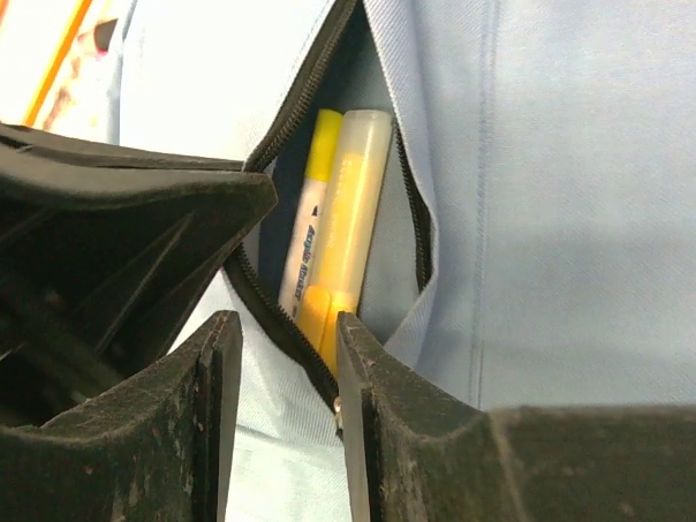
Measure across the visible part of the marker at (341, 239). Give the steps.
Physical size ≈ 2.1 cm
Edge pixels: (318, 234), (369, 246)
Size in the image = √((369 - 318)² + (246 - 234)²) = 52 px
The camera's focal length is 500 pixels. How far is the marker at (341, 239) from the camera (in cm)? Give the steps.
Distance = focal length × physical size / size in the image = 500 × 2.1 / 52 = 20.2 cm
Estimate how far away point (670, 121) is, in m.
0.156
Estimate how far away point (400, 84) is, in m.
0.154
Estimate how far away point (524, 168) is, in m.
0.179
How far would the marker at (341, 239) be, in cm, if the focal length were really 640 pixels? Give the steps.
Distance = focal length × physical size / size in the image = 640 × 2.1 / 52 = 25.8 cm
